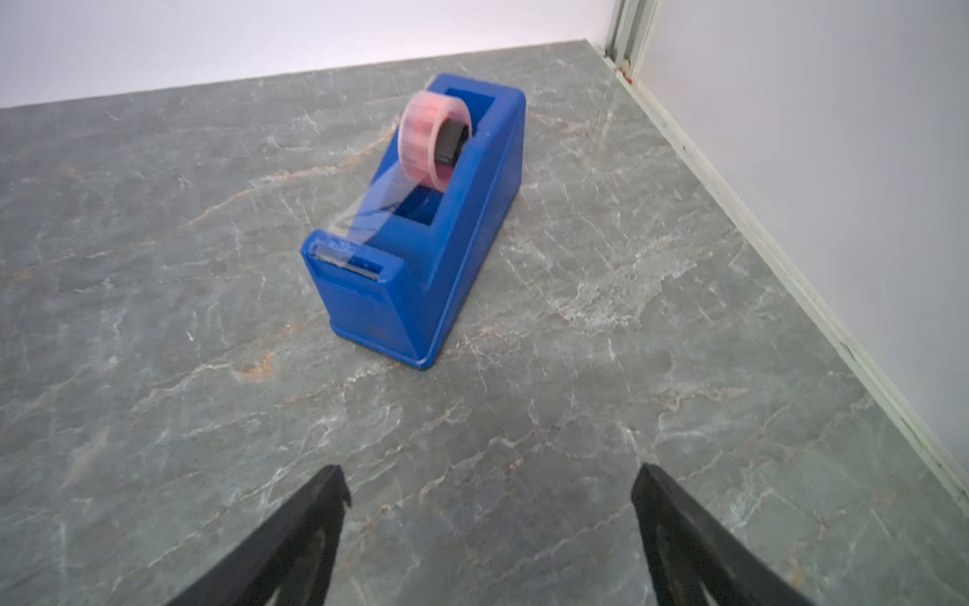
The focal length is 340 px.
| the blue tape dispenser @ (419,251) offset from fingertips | 3.3 centimetres left; 3.4 centimetres up; 8.8 centimetres forward |
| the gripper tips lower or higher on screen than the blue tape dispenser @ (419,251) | lower |
